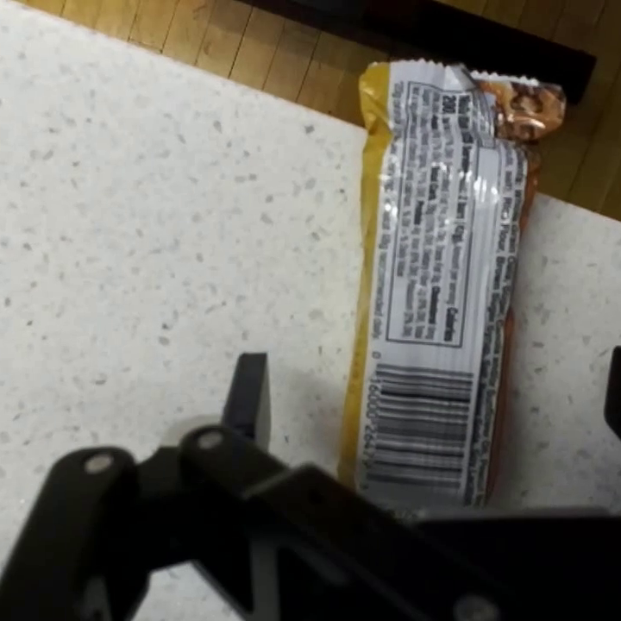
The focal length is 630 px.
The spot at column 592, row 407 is 0 mm above the countertop.
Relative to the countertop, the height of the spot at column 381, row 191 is 24 mm.
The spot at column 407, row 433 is 27 mm above the countertop.
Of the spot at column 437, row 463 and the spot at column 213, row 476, the spot at column 437, row 463 is lower.
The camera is 186 mm above the countertop.
